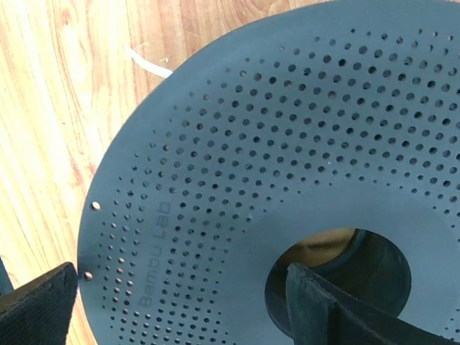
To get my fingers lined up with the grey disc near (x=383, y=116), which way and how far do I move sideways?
The sideways correction needed to align the end effector with the grey disc near (x=383, y=116) is 6.3 cm right.

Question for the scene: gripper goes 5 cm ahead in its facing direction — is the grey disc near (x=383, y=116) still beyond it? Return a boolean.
False

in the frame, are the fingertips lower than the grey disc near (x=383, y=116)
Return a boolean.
True.

